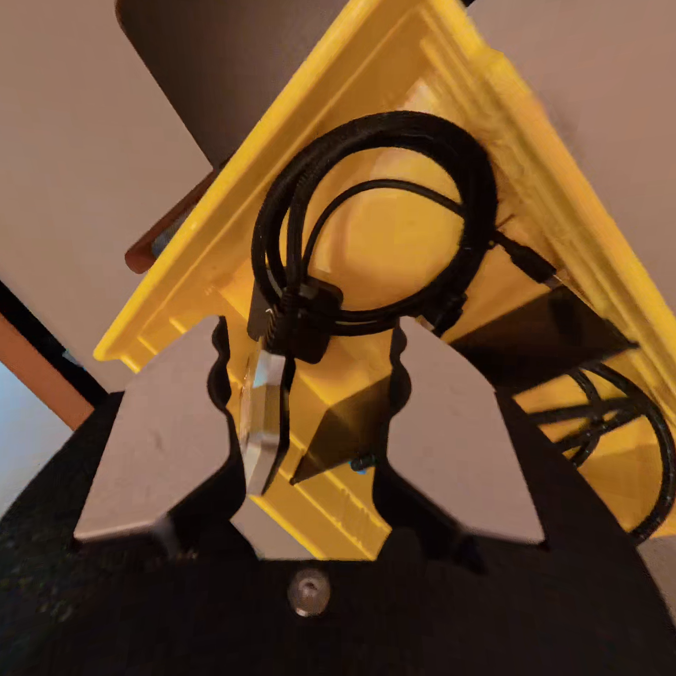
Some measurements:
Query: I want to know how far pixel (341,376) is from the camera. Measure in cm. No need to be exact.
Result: Close to 28 centimeters.
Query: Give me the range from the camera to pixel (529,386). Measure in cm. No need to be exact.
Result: About 16 centimeters.
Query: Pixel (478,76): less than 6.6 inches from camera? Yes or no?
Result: Yes
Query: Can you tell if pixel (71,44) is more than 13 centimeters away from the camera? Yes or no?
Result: Yes
